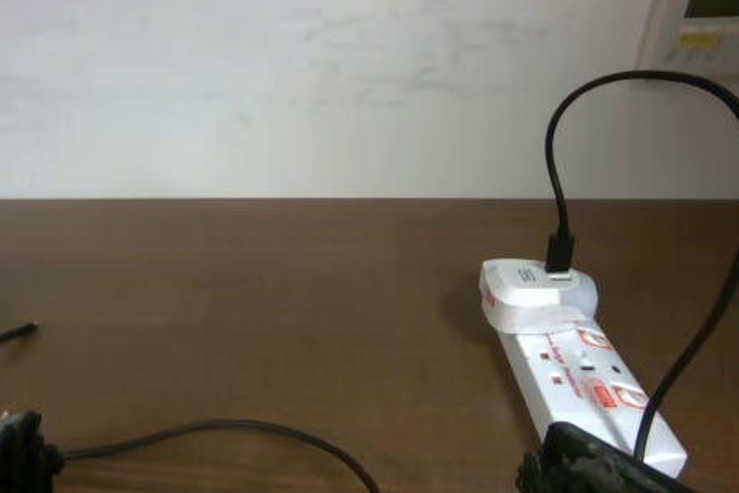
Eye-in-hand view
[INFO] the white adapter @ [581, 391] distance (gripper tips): 27 cm
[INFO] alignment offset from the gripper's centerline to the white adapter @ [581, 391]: right: 17 cm; down: 13 cm
